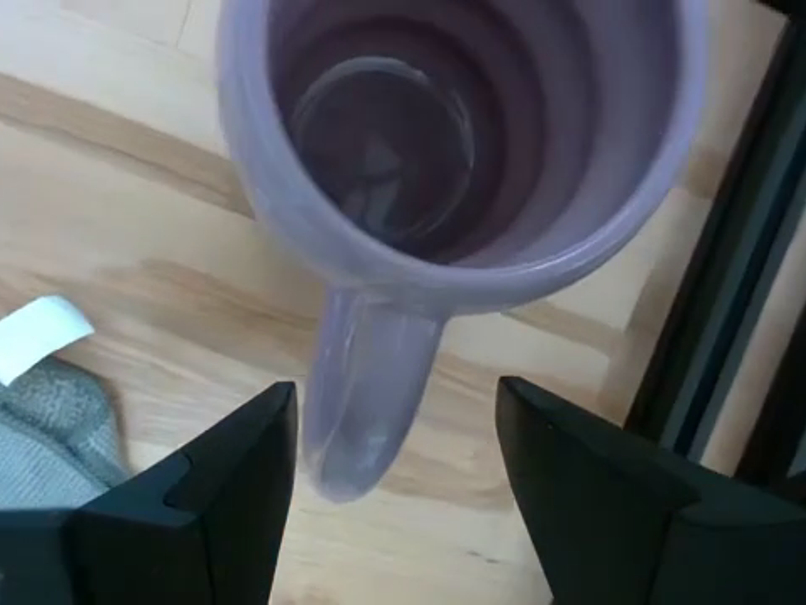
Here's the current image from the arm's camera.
The z-distance from the camera to the black frame rail located at (743, 268) is 0.201 meters.
In the photo, the black frame rail located at (743, 268) is found to the right of the gripper.
